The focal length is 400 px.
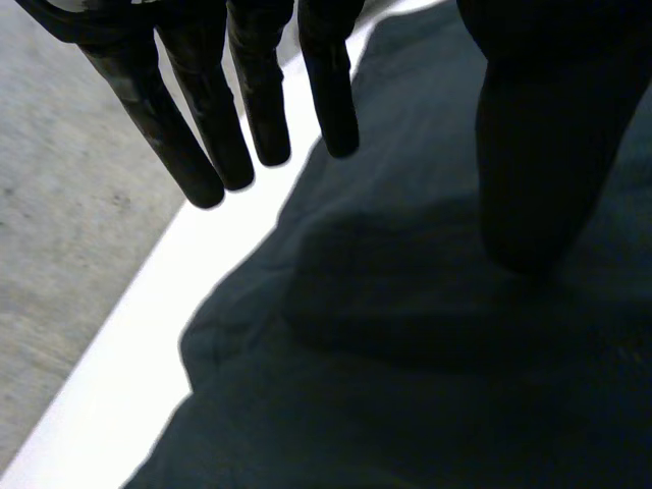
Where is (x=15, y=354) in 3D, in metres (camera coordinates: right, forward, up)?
(-0.330, 0.420, -0.113)

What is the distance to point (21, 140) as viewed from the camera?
47.7cm

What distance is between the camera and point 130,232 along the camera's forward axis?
548mm

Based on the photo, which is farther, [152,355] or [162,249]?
[162,249]

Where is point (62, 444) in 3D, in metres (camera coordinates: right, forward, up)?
(-0.234, 0.350, -0.174)

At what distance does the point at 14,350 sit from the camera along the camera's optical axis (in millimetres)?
420

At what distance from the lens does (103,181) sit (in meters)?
0.538

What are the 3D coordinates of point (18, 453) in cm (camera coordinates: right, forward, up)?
(-30.4, 39.3, -20.4)

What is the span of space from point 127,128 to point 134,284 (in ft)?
0.784

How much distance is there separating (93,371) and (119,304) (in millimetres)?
103

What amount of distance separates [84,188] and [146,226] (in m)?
0.091

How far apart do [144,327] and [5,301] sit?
157mm

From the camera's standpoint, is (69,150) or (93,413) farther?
(69,150)

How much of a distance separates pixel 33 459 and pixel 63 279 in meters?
0.195

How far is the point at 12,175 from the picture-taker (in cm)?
46.0

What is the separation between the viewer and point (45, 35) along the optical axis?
530 mm

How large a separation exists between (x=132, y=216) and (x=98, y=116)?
0.149 meters

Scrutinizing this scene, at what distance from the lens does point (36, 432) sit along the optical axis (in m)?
0.403

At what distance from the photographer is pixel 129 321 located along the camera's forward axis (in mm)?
447

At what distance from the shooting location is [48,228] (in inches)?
18.64
